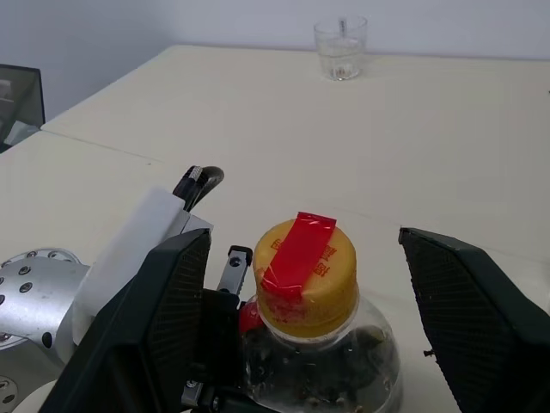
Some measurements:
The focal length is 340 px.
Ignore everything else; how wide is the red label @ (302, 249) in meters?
0.012 m
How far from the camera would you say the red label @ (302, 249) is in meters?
0.095 m
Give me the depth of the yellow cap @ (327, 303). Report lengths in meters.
0.089 m
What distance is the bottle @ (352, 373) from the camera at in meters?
0.118 m
